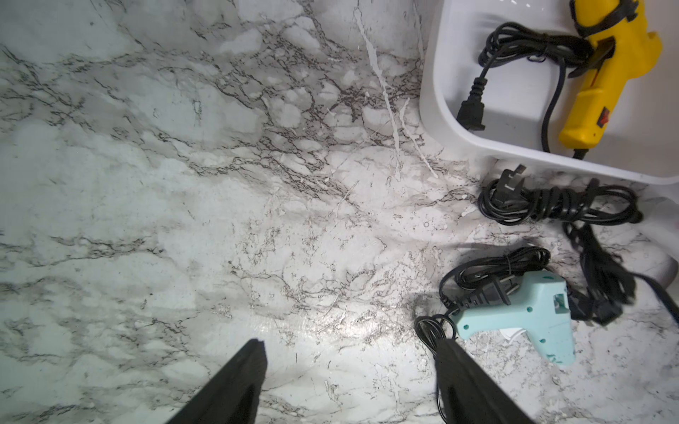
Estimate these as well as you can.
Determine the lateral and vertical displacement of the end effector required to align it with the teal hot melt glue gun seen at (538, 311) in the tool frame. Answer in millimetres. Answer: right: 184 mm, down: 91 mm
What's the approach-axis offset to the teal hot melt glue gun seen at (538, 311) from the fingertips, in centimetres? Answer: 10.2 cm
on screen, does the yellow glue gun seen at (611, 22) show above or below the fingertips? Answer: above
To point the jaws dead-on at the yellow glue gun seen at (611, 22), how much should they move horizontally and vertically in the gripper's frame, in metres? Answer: right: 0.215 m, up: 0.133 m
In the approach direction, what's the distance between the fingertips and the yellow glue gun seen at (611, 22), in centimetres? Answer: 17.6 cm
